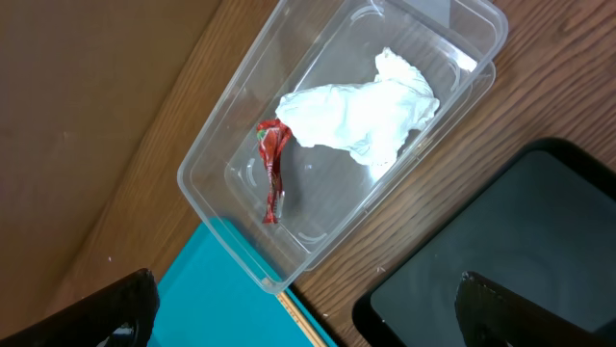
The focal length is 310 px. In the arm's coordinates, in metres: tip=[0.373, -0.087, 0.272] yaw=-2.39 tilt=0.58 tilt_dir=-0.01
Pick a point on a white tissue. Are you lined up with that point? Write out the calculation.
White tissue: pixel (356, 119)
Spot straight below the gripper: (414, 194)
Error right in the image: about -0.057 m
Error up in the image: about 0.082 m
Image right, in the arm's axes = (cos(yaw), sin(yaw)) = (cos(-2.39), sin(-2.39)) = (-0.731, -0.683)
Image up, in the arm's axes = (-sin(yaw), cos(yaw)) = (0.683, -0.731)
Move = error right * image right + error up * image up = -0.057 * (-0.731, -0.683) + 0.082 * (0.683, -0.731) = (0.098, -0.021) m
Target = tip + move = (0.373, -0.087) + (0.098, -0.021) = (0.471, -0.108) m
Length of the move = sqrt(0.098^2 + (-0.021)^2) = 0.100 m
Lined up (within 0.02 m)? 0.100 >= 0.02, so no
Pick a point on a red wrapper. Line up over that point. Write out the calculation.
Red wrapper: pixel (274, 134)
Spot straight below the gripper: (414, 194)
Error right in the image: about -0.166 m
Error up in the image: about 0.069 m
Image right, in the arm's axes = (cos(yaw), sin(yaw)) = (cos(-2.39), sin(-2.39)) = (-0.731, -0.683)
Image up, in the arm's axes = (-sin(yaw), cos(yaw)) = (0.683, -0.731)
Move = error right * image right + error up * image up = -0.166 * (-0.731, -0.683) + 0.069 * (0.683, -0.731) = (0.168, 0.063) m
Target = tip + move = (0.373, -0.087) + (0.168, 0.063) = (0.541, -0.024) m
Length of the move = sqrt(0.168^2 + 0.063^2) = 0.179 m
Lined up already (within 0.02 m)? 0.179 >= 0.02, so no
